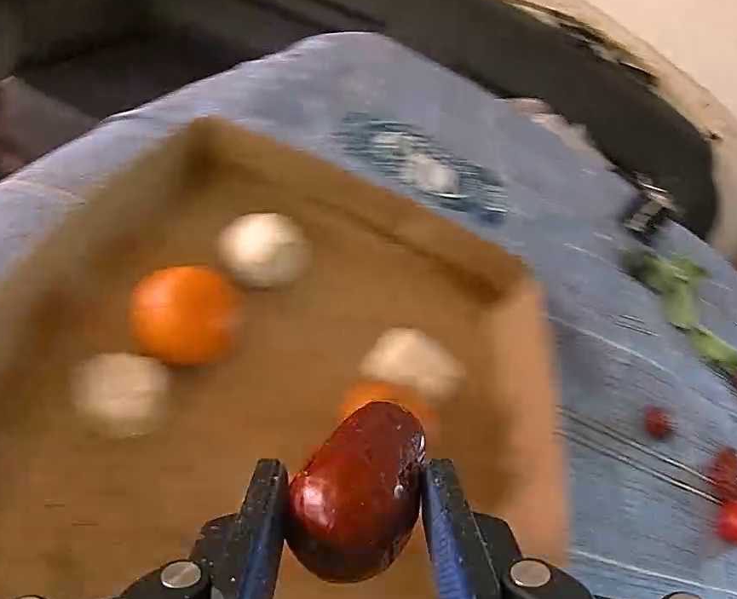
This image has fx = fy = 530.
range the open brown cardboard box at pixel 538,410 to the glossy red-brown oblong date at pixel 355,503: 140 millimetres
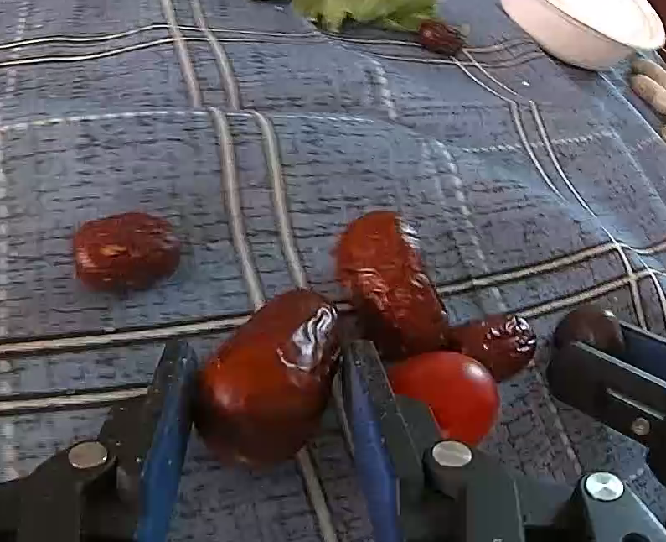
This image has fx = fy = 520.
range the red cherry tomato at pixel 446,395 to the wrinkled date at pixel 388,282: 34 millimetres
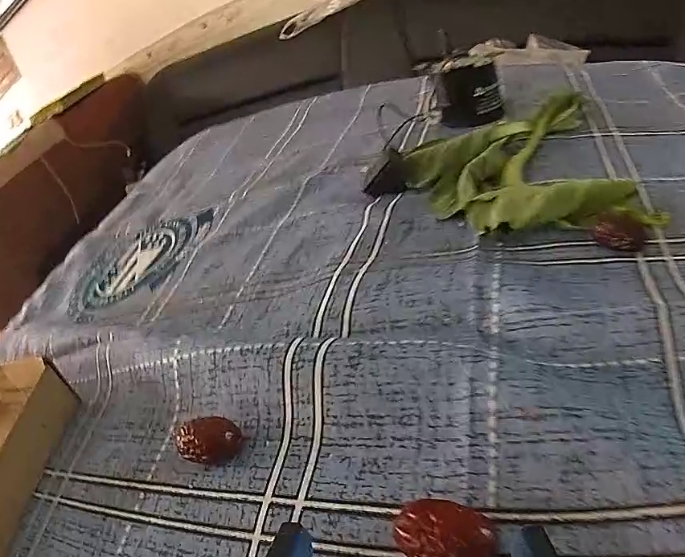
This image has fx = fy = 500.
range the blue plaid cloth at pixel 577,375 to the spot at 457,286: 73 millimetres
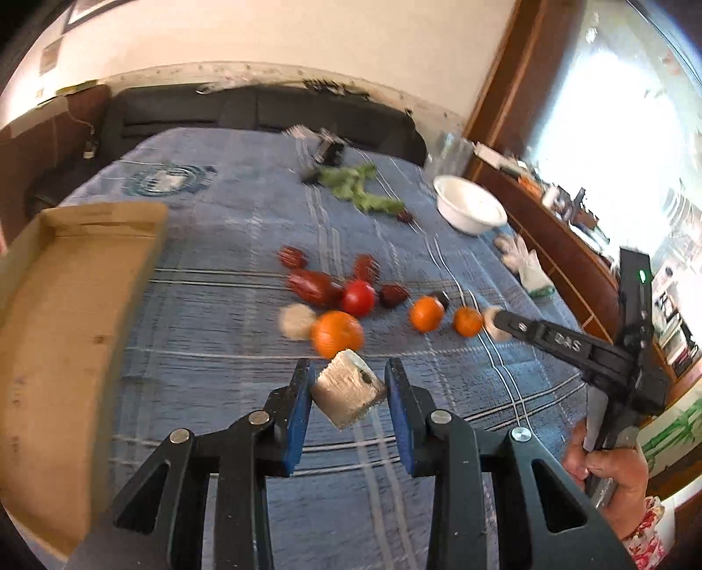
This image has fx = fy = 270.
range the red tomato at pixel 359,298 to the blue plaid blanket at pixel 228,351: 110 millimetres
